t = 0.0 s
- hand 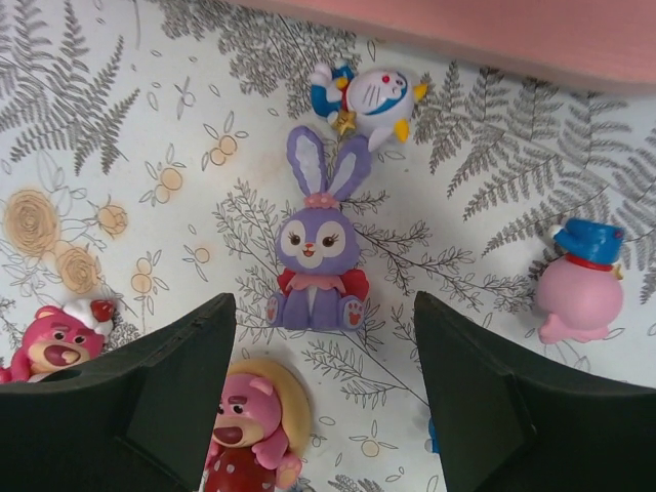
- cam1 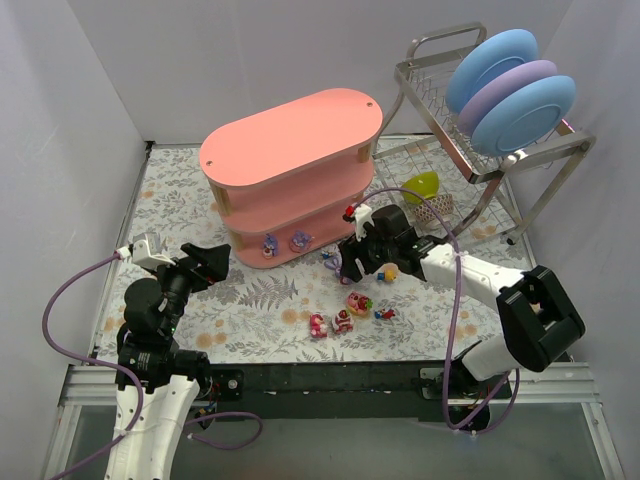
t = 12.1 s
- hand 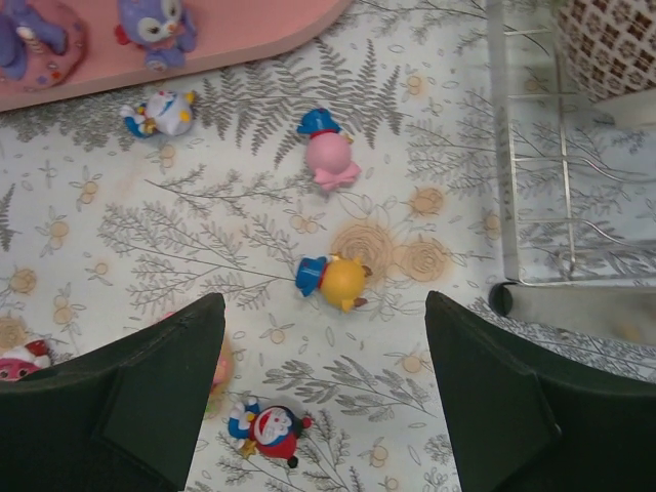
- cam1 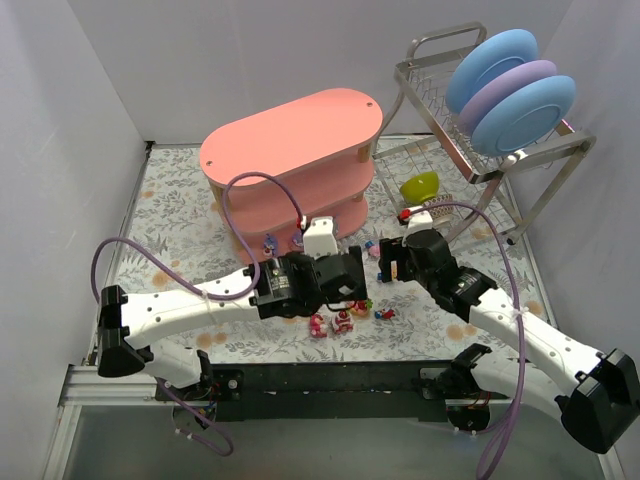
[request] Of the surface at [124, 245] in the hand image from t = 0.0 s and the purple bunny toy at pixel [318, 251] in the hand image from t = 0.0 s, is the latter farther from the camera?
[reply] No
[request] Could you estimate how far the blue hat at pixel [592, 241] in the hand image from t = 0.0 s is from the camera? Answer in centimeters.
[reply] 15.1cm
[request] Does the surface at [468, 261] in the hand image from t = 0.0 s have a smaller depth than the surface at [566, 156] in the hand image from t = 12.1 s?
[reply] Yes
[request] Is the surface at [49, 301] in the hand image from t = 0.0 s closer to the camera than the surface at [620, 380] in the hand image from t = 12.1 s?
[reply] No
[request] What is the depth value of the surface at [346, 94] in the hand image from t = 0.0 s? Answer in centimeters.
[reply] 16.5cm
